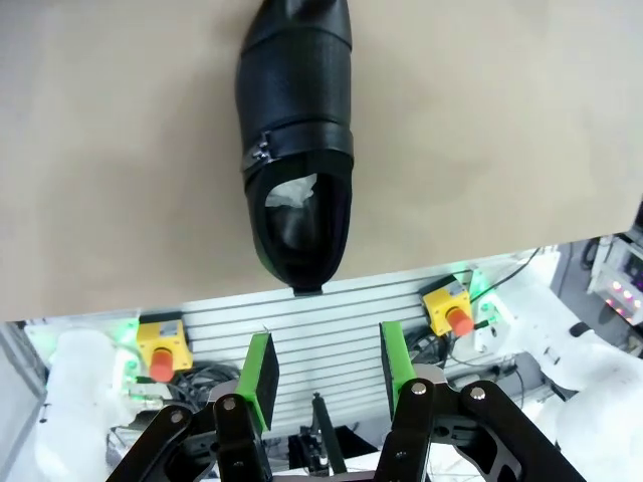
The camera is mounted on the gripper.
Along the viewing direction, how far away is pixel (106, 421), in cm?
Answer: 43.9 cm.
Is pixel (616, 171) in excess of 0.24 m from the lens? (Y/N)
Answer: Y.
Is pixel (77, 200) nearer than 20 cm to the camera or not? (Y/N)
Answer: N.
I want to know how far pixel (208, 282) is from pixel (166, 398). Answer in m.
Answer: 0.364 m.
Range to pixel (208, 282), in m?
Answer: 0.380 m.
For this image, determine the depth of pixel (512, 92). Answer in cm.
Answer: 34.5 cm.
